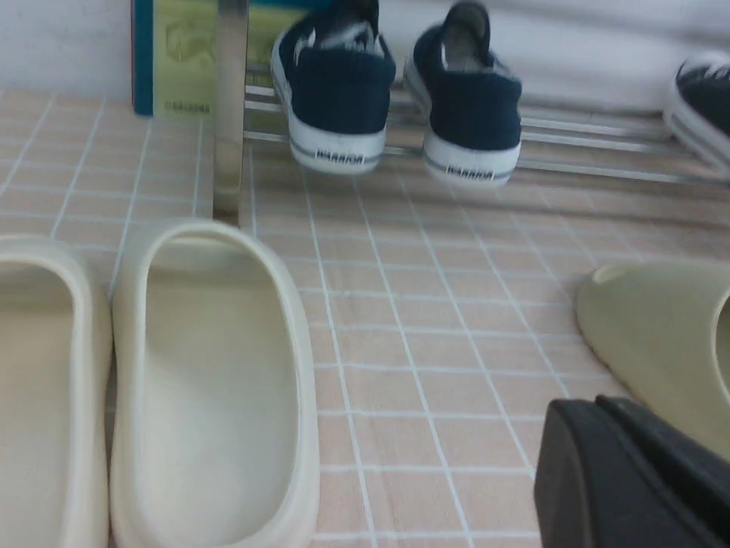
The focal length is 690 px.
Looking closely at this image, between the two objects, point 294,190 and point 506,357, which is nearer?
point 506,357

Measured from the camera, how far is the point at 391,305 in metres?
0.525

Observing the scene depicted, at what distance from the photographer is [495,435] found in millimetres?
417

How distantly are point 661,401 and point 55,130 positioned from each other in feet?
1.938

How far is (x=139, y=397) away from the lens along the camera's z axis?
0.323 m

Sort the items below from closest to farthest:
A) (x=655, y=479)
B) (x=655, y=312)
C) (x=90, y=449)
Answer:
(x=655, y=479) < (x=90, y=449) < (x=655, y=312)

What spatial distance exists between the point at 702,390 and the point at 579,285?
202 mm

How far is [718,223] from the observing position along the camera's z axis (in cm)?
76.5

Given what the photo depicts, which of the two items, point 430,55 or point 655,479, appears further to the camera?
point 430,55

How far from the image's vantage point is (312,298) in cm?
51.6

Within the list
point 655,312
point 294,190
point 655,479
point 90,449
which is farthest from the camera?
point 294,190

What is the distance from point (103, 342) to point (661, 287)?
0.349 m

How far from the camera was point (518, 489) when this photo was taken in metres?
0.382

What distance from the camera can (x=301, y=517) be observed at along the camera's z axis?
31.6cm

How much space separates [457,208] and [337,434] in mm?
364

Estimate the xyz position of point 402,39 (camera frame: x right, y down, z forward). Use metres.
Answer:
(0.039, -0.248, 0.734)

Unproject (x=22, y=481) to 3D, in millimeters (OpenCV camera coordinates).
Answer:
(-155, 94, 303)

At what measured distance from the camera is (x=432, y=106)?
55.8 cm

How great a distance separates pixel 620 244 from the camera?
68.2 centimetres

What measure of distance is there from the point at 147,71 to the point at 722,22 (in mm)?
643

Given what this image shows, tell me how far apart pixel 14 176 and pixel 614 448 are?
0.595 meters

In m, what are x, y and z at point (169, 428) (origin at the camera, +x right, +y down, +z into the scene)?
(-0.099, 0.078, 0.340)

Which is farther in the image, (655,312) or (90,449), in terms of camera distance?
(655,312)
